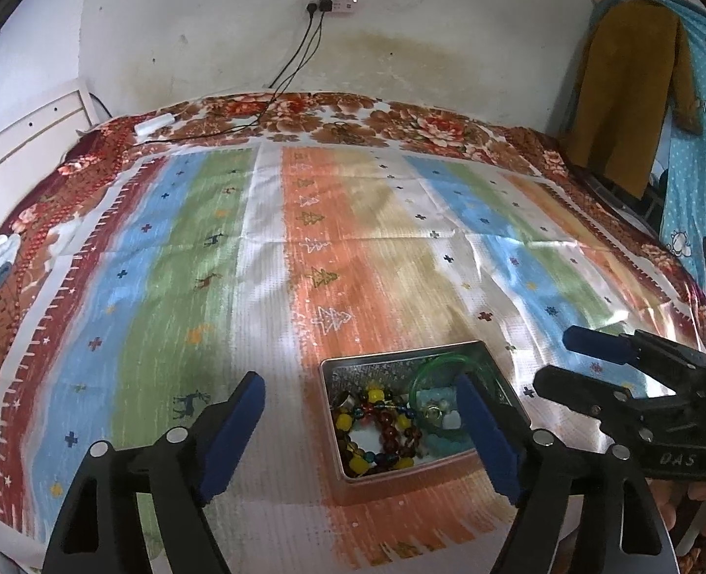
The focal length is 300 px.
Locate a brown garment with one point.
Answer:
(624, 89)

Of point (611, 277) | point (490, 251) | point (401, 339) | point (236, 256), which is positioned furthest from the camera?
point (611, 277)

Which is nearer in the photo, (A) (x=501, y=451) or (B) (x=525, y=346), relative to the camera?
(A) (x=501, y=451)

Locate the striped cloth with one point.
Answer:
[257,280]

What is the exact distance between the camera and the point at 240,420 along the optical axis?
0.280ft

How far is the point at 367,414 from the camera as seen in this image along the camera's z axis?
23.8cm

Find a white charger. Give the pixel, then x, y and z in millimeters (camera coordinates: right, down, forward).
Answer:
(154, 122), at (-664, -559, 735)

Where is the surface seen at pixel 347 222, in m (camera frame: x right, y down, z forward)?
(-0.008, -0.102, 0.468)

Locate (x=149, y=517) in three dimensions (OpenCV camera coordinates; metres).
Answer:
(-0.154, 0.169, 0.134)

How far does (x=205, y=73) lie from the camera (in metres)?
0.777

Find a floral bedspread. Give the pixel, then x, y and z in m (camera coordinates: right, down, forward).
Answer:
(404, 123), at (0.175, -0.567, 0.923)

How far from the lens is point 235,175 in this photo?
54.7cm

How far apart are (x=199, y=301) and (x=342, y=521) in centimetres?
26.2

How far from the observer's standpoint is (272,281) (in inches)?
13.78

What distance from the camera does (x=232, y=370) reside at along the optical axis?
25.0 cm

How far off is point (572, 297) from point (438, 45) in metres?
1.025

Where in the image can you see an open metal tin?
(331,447)

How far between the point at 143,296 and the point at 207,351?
131 mm

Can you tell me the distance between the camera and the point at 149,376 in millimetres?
225

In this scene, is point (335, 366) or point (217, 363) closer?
point (335, 366)

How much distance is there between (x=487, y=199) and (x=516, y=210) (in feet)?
0.285

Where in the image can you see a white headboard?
(22, 138)

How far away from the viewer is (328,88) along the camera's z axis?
925mm
